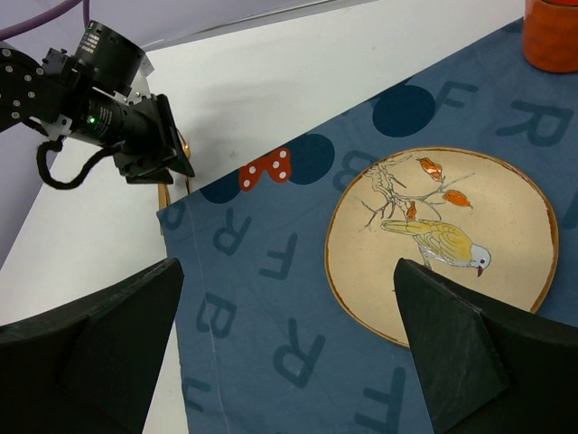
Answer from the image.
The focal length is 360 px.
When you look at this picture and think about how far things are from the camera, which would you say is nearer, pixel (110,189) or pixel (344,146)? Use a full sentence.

Of the two, pixel (110,189) and pixel (344,146), the one nearest the camera is pixel (344,146).

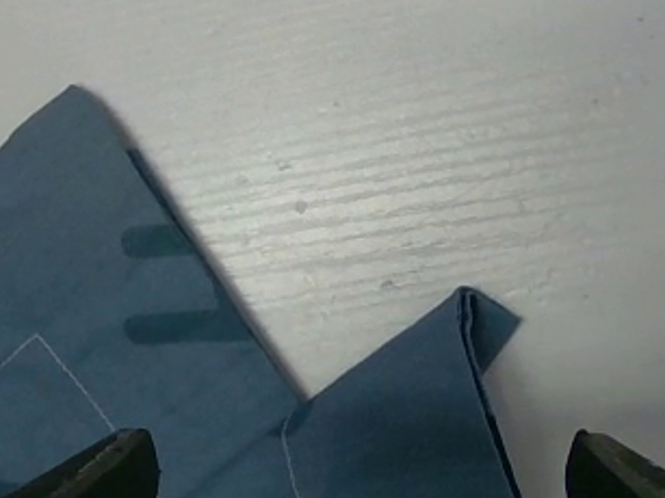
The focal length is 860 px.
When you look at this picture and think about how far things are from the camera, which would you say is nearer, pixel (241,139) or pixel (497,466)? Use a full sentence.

Of the two, pixel (241,139) and pixel (497,466), the one nearest the camera is pixel (497,466).

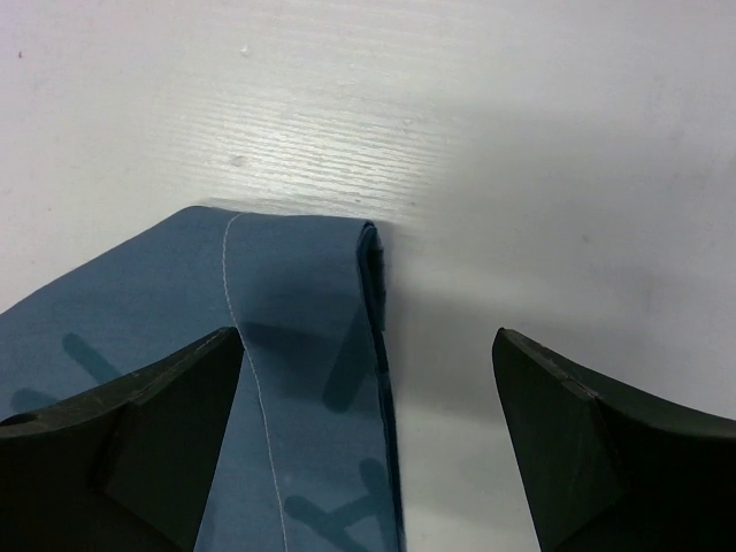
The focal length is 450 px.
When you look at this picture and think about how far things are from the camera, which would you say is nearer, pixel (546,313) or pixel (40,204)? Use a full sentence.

Of the two, pixel (546,313) and pixel (40,204), the one nearest the camera is pixel (546,313).

